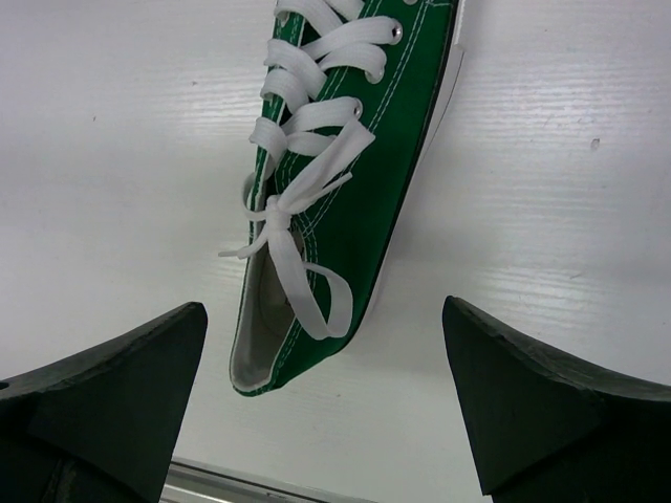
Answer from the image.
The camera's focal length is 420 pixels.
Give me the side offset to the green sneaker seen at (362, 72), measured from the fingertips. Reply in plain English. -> Roughly 1.6 centimeters to the right for the green sneaker seen at (362, 72).
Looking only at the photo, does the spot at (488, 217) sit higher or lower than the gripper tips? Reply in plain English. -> The spot at (488, 217) is higher in the photo.
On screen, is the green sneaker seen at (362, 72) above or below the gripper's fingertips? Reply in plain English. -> In the photo, the green sneaker seen at (362, 72) is above the gripper's fingertips.
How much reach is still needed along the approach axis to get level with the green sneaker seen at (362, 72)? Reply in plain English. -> Around 8.1 centimeters to go.
